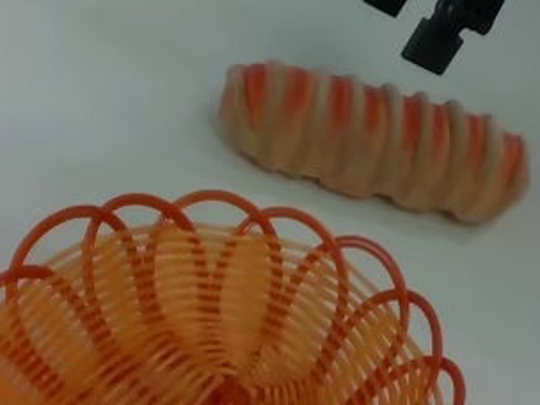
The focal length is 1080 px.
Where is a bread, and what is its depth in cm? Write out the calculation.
Position in the image: (370, 137)
Edges: (218, 106), (528, 178)
Size in the image = sqrt((528 - 218)^2 + (178 - 106)^2) = 318 px
Physical size: about 13.6 cm
Depth = focal length * physical size / size in the image = 1080 * 13.6 / 318 = 46.2 cm
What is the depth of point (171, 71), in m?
0.514
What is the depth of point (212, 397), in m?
0.325
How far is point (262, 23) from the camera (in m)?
0.586
